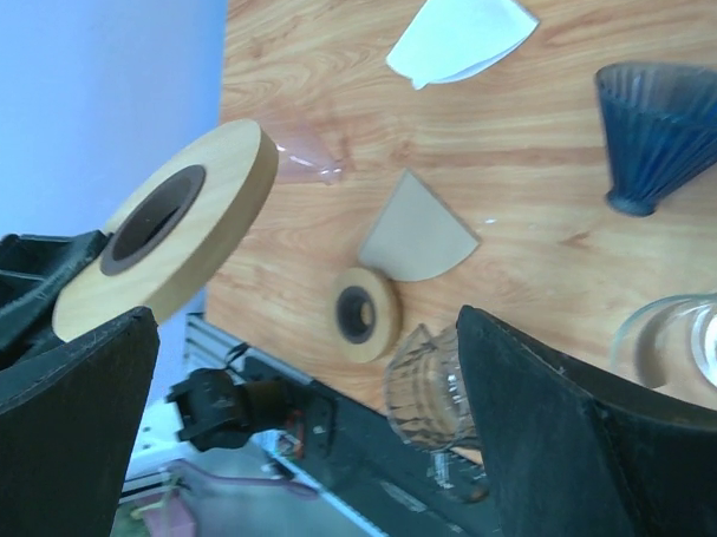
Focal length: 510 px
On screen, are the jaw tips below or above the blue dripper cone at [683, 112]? Below
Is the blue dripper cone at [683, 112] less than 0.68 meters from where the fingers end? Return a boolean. True
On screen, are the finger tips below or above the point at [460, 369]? Above
